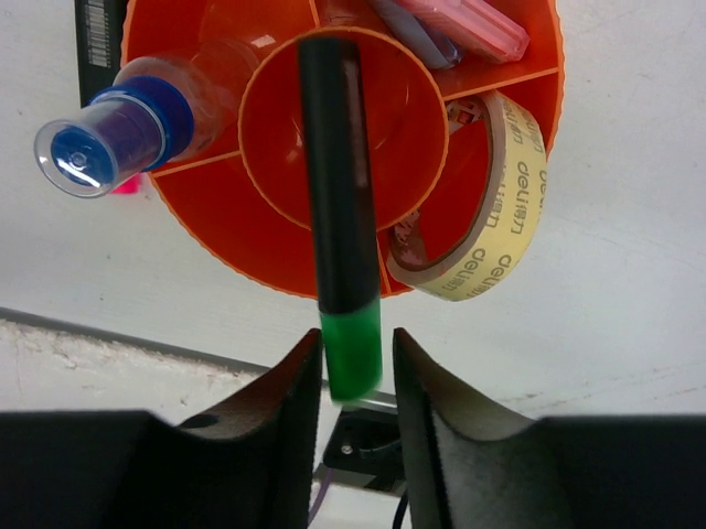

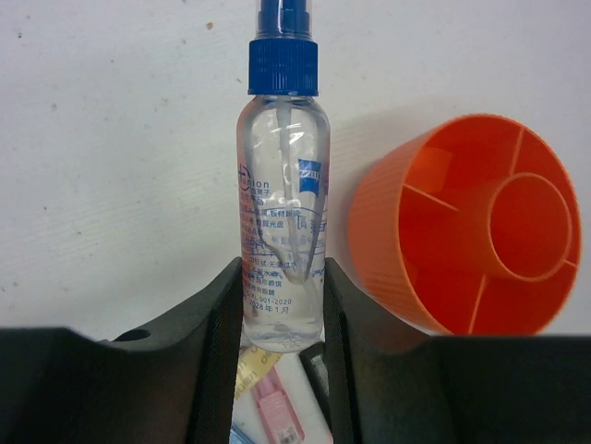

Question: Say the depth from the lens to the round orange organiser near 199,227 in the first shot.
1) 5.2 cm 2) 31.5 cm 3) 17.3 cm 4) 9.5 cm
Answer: 3

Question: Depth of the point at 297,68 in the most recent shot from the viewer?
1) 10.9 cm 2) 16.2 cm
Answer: 1

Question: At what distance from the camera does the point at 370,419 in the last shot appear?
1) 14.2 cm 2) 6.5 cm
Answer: 2

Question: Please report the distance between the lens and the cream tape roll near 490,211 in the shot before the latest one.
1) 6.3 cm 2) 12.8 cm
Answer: 2

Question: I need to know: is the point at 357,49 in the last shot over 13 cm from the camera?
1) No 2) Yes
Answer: 2

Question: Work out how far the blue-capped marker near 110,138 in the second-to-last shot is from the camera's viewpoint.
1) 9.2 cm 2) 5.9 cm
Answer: 1

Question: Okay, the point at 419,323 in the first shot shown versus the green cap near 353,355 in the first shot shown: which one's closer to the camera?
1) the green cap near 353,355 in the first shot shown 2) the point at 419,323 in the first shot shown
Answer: 1

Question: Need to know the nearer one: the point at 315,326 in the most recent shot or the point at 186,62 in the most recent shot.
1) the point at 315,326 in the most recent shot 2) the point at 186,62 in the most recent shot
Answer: 1

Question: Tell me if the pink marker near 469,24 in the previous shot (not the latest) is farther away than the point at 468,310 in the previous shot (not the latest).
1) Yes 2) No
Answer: 2

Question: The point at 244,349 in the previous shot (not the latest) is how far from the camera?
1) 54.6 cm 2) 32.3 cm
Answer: 2

